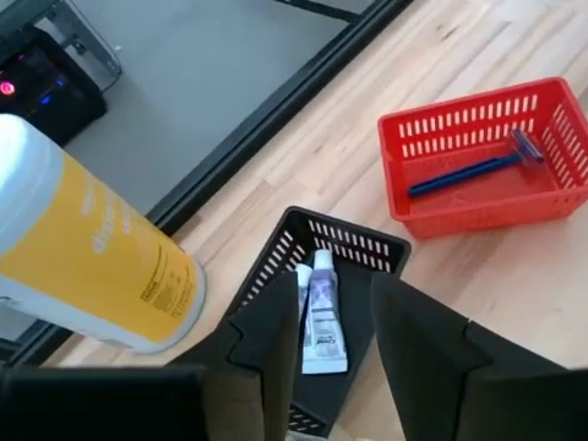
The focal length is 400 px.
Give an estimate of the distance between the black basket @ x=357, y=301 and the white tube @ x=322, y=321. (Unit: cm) 3.6 cm
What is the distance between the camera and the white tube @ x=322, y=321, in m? 0.318 m
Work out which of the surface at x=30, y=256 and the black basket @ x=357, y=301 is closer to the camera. The surface at x=30, y=256
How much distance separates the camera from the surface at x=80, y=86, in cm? 215.7 cm
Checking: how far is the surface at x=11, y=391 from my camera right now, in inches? 1.4 in
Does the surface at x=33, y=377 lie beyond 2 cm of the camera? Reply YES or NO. YES
